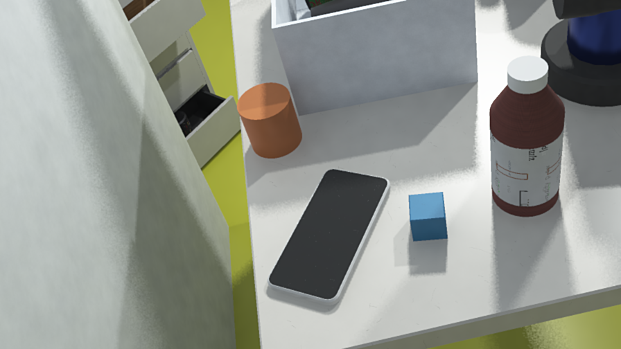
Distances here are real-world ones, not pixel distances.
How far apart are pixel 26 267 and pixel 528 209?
1.760ft

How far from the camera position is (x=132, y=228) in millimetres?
1128

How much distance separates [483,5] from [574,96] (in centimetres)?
20.5

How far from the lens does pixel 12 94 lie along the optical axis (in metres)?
0.82

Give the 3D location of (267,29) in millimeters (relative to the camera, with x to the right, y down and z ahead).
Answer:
(-56, -190, 891)

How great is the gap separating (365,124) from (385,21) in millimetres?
113

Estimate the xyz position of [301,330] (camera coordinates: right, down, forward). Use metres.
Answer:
(-0.008, 0.133, 0.577)

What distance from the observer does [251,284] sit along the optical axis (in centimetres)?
175.6

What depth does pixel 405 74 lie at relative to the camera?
726mm

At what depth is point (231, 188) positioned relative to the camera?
200.6 cm

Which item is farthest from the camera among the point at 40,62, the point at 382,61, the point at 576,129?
the point at 40,62

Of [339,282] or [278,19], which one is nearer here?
[339,282]

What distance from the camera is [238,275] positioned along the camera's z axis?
1.78 m

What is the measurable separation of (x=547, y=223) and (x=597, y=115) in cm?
14.5

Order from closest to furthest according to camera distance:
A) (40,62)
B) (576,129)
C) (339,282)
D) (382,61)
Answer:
(339,282) → (576,129) → (382,61) → (40,62)

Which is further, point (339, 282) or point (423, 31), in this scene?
point (423, 31)

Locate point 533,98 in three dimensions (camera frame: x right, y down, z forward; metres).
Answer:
(0.171, -0.058, 0.523)

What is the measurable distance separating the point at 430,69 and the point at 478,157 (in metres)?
0.12

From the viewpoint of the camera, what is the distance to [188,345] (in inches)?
50.19

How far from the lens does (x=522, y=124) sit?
0.53m

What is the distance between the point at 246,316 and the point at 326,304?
1.15 m

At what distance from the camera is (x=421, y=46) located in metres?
0.70

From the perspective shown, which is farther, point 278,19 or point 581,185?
point 278,19
